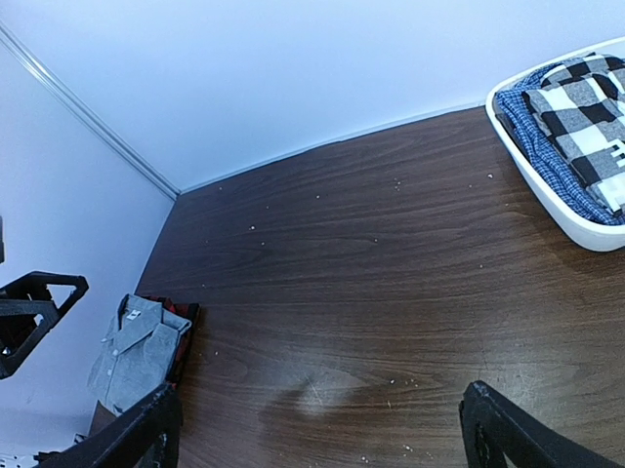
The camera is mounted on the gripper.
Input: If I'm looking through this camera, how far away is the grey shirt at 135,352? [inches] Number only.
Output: 18.8
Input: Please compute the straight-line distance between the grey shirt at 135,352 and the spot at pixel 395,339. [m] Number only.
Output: 0.424
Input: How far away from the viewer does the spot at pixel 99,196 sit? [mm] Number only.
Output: 721
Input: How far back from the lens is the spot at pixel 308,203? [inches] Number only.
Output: 22.2
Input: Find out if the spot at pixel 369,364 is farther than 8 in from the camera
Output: Yes
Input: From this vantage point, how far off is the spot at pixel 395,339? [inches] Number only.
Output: 13.9
